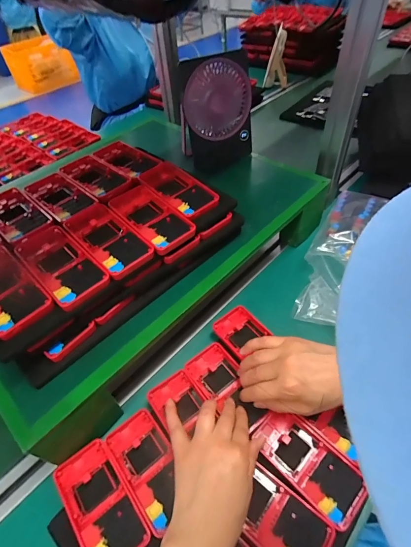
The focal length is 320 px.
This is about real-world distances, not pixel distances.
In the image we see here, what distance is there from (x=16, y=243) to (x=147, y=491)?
0.34 metres

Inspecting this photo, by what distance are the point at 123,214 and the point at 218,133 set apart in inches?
12.73

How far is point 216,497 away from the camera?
29.3 centimetres

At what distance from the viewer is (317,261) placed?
559 millimetres

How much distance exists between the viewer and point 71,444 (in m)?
0.37

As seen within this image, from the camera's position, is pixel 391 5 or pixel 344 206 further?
pixel 391 5

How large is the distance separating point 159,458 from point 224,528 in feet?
0.41

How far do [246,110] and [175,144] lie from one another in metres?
0.24

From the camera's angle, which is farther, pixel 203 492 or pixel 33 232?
pixel 33 232

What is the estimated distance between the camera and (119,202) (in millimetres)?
441

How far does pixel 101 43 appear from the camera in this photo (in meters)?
1.10

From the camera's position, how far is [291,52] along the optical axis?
1341 mm

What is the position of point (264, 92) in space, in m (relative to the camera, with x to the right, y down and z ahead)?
(0.218, -0.670, 1.176)

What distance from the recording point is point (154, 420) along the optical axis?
15.69 inches

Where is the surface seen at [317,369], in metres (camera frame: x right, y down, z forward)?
(0.123, 0.106, 0.350)

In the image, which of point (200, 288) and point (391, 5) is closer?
point (200, 288)

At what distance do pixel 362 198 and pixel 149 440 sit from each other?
583 mm

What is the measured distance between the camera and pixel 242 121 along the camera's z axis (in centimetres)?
62.4

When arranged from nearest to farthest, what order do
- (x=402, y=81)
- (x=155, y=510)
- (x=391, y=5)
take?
(x=155, y=510), (x=402, y=81), (x=391, y=5)

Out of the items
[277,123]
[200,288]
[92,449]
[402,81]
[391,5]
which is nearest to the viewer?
[92,449]

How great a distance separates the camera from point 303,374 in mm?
348

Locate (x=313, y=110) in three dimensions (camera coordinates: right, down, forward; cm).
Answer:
(35.0, -53.1, 103.2)

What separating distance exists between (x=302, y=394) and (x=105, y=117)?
1.42 meters
